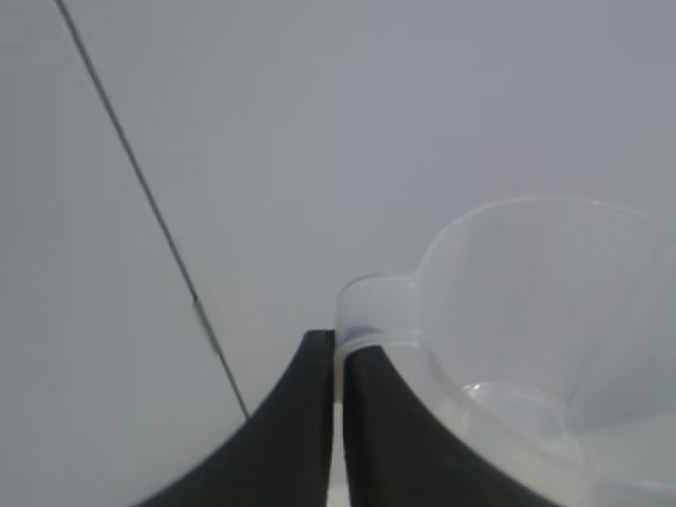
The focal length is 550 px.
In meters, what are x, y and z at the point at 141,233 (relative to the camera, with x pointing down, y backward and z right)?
(-0.004, -0.350, -0.130)

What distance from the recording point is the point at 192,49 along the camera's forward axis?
310 millimetres

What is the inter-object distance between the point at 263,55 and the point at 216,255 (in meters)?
0.13

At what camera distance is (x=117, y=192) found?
0.34 m

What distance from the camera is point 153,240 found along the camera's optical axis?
353mm

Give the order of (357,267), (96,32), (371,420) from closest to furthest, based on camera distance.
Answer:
(371,420)
(96,32)
(357,267)

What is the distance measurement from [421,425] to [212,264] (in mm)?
296

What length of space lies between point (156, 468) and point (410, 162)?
30.5 cm

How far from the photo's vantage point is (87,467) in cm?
42.4

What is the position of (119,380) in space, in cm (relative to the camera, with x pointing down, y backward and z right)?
(10.0, -39.2, -16.0)

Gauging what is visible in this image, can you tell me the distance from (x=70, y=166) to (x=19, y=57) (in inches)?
2.50

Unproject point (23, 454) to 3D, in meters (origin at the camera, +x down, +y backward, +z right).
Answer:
(0.161, -0.415, -0.241)

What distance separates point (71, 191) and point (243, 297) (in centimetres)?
12.4

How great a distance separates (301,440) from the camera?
77mm

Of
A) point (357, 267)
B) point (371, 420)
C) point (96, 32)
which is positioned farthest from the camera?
point (357, 267)

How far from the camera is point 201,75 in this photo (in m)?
0.32

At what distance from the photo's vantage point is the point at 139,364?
0.39 meters

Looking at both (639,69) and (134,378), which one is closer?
(639,69)

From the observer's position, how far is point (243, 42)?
311mm

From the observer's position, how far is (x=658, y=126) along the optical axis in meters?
0.34

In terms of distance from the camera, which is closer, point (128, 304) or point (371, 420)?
point (371, 420)

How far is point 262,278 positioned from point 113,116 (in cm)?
13.4
